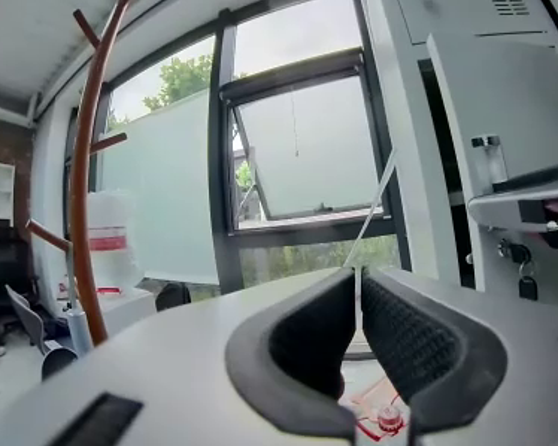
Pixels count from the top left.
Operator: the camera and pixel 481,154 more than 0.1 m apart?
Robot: yes
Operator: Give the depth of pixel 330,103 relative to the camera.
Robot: Its depth is about 1.07 m.
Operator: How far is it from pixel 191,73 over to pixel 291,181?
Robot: Close to 1.21 m.
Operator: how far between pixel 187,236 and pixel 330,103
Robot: My estimate is 1.32 m.
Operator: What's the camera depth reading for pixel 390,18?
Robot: Looks like 0.24 m.
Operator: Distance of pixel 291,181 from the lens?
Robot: Estimated at 1.27 m.
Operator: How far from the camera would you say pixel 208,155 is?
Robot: 1.33 m or so.
